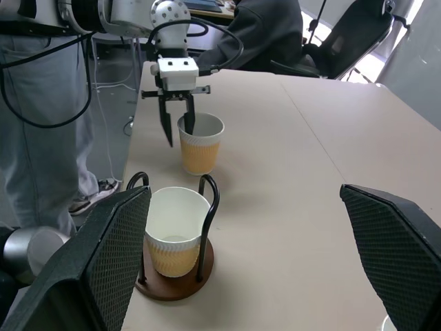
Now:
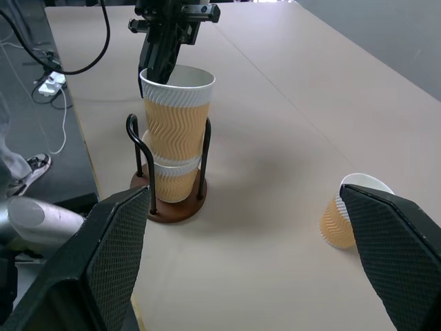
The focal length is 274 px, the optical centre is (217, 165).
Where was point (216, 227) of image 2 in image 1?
[206, 322]
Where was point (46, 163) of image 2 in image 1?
[113, 187]
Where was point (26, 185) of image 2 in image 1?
[90, 203]
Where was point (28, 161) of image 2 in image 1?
[99, 182]
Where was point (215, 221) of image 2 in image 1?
[208, 313]
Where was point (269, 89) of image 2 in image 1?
[327, 172]
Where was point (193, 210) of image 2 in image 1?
[187, 292]
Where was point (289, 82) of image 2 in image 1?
[353, 168]
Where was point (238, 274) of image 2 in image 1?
out of view
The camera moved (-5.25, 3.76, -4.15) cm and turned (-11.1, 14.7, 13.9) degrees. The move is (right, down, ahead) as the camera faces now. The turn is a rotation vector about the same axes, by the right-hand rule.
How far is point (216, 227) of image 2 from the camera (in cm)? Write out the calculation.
Match in image 1: (206, 322)
Lens distortion: small
Corrected for the turn = (206, 322) rotated by (11.1, -14.7, -13.9) degrees = (168, 267)
Shift in x = 168 - 216 = -48 px
Pixels from centre = 168 - 217 = -49 px
Depth = (focal length * move right - pixels from centre * move ahead) / shift = (274 * (-5.25) - (-49) * (-4.15)) / (-48) = (-1438.5 - 203.35) / (-48) = -1641.85 / (-48) = 34.2 cm
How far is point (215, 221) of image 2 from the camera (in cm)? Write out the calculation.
Match in image 1: (208, 313)
Lens distortion: small
Corrected for the turn = (208, 313) rotated by (11.1, -14.7, -13.9) degrees = (168, 259)
Shift in x = 168 - 215 = -47 px
Pixels from centre = 168 - 217 = -49 px
Depth = (focal length * move right - pixels from centre * move ahead) / shift = (274 * (-5.25) - (-49) * (-4.15)) / (-47) = (-1438.5 - 203.35) / (-47) = -1641.85 / (-47) = 34.9 cm
